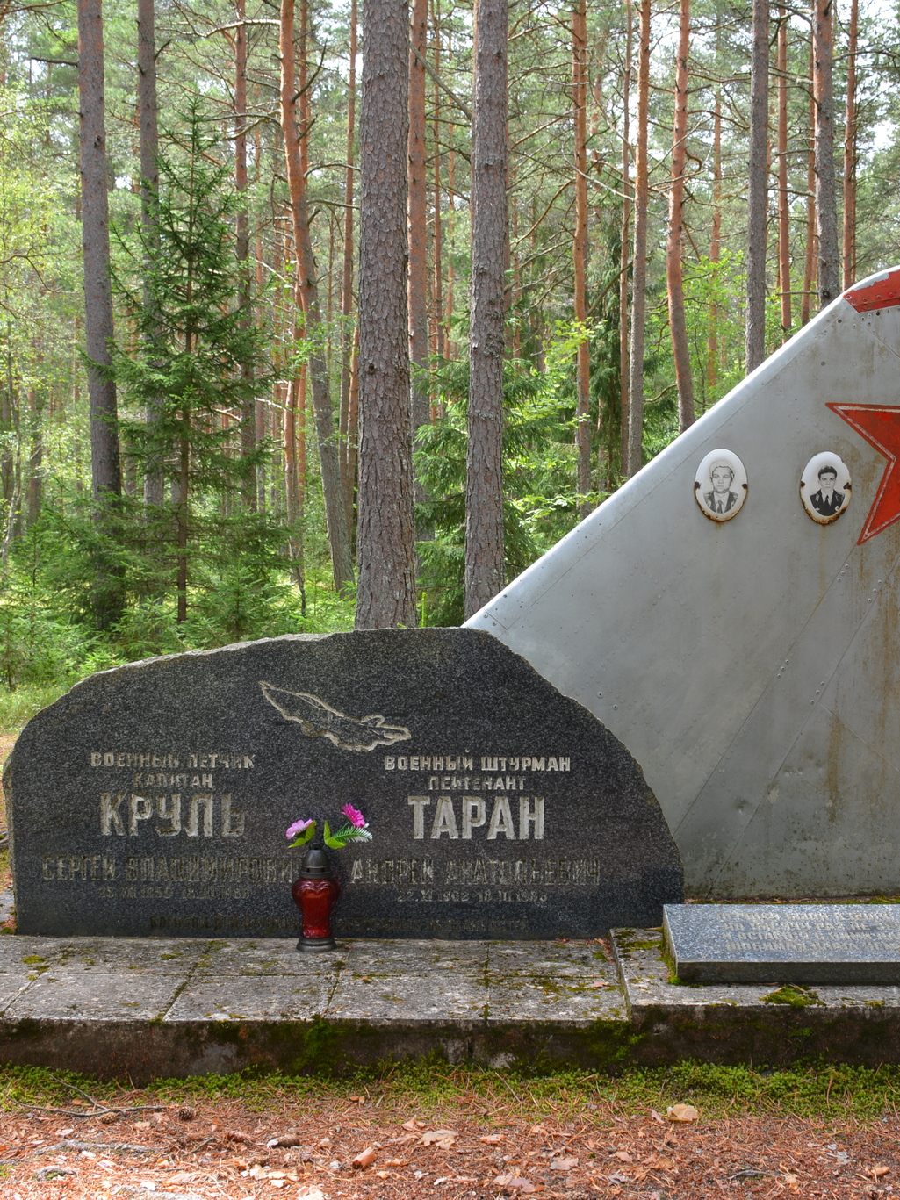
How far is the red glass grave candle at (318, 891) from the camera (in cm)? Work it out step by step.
Edges: (311, 847), (321, 951)
Real size: about 36.6 cm
Apparent size = sqrt((321 - 311)^2 + (951 - 847)^2) = 104 px
Focal length: about 1050 px
Distance from the camera = focal length * real size / apparent size = 1050 * 36.6 / 104 = 369.5 cm
